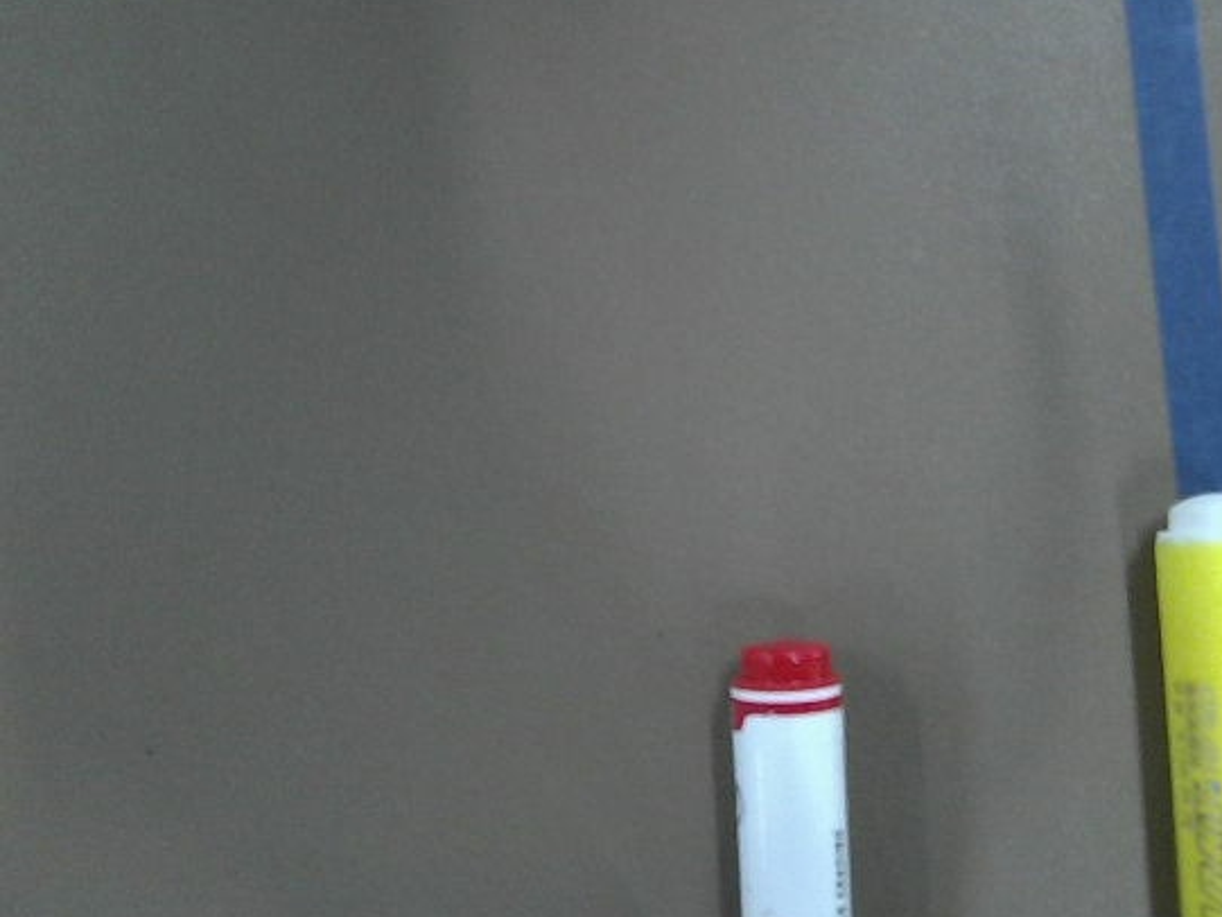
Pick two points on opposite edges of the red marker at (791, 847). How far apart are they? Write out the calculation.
True span ≈ 1.5 cm
Edges: (737, 849), (848, 845)
Span in the image = √((848 − 737)² + (849 − 845)²) = 111 px
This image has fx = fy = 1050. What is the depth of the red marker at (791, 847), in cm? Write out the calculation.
Distance = focal length × true span ÷ span in the image = 1050 × 1.5 ÷ 111 = 14.2 cm
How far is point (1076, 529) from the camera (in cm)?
15.3
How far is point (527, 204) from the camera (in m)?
0.156
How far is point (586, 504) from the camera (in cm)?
15.6
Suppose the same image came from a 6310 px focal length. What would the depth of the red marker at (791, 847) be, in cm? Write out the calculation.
Distance = focal length × true span ÷ span in the image = 6310 × 1.5 ÷ 111 = 85.3 cm
